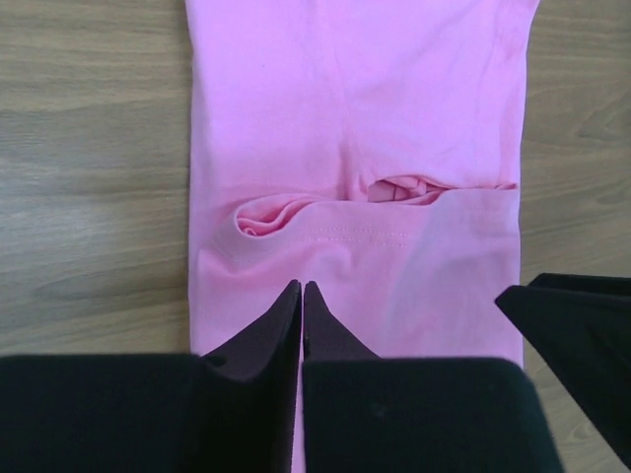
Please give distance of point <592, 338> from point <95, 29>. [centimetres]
25 cm

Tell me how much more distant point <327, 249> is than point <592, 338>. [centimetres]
6 cm

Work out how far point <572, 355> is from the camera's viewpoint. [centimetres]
16 cm

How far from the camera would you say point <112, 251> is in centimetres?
18 cm

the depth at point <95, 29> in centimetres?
17 cm

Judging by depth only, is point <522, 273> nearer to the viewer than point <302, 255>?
No

